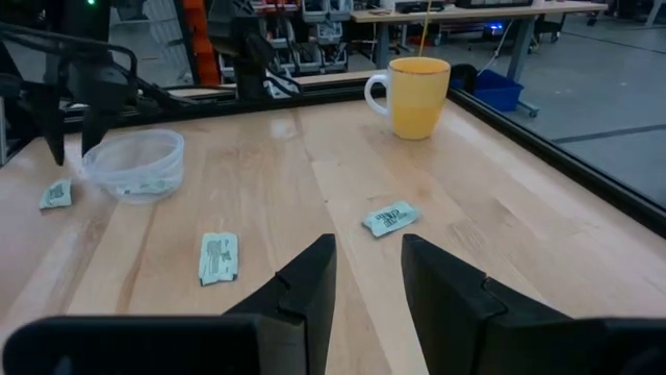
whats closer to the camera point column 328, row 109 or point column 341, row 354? Point column 328, row 109 and point column 341, row 354 differ in depth, and the closer of them is point column 341, row 354.
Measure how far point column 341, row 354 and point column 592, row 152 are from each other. Point column 341, row 354 and point column 592, row 152 are 2.39m apart.
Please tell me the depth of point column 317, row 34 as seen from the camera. The photo places point column 317, row 34 at a depth of 1.94m.
